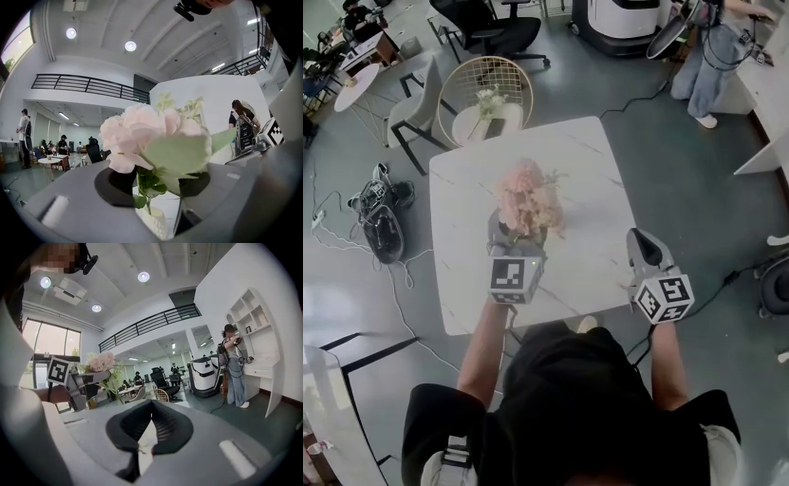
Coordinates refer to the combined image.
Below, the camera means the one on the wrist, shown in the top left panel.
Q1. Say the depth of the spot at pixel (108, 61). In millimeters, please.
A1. Its depth is about 3095 millimeters.

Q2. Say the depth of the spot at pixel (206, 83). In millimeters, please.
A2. Its depth is about 1703 millimeters.

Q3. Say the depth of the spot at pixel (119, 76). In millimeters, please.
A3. Its depth is about 3491 millimeters.

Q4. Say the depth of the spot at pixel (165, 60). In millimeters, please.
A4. Its depth is about 4849 millimeters.

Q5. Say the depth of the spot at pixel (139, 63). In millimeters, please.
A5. Its depth is about 4532 millimeters.

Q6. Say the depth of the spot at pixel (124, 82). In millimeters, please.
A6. Its depth is about 3627 millimeters.

